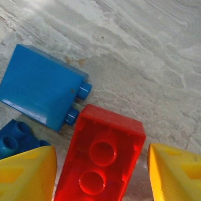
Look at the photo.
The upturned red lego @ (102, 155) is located 0.002m from the end effector's fingertips.
